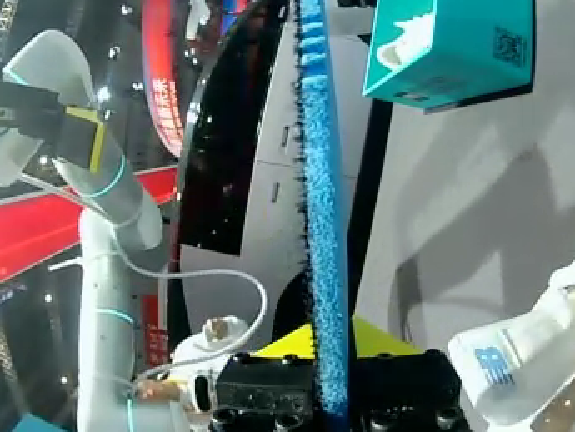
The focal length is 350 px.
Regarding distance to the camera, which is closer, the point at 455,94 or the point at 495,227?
the point at 495,227

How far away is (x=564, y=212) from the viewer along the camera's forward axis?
0.863ft

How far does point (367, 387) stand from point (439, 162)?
1.924 feet

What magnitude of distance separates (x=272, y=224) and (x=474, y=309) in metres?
2.269

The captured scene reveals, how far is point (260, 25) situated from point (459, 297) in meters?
2.541

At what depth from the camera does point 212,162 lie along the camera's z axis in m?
2.641

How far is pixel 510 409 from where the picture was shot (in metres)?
0.135

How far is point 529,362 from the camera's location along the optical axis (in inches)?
5.44

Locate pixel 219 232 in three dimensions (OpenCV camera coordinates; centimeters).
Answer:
(-53.9, 13.2, 275.2)

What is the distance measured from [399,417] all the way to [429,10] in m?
0.740

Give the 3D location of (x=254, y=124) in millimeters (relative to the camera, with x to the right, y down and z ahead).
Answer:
(-256, -672, 2553)

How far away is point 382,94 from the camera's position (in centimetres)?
60.1

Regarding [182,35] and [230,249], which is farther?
[182,35]

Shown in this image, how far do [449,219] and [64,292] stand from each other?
6.430 meters

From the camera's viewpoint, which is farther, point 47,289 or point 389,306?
point 47,289

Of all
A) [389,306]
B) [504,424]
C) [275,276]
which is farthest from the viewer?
[275,276]

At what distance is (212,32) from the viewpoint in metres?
5.131

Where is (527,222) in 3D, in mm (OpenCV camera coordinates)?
(260, 11, 323)

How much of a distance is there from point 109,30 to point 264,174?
4.732 meters

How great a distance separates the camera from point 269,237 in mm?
2672

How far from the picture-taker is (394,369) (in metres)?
0.081

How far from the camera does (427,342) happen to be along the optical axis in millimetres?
529

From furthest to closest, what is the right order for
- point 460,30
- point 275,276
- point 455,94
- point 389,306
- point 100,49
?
point 100,49
point 275,276
point 389,306
point 455,94
point 460,30
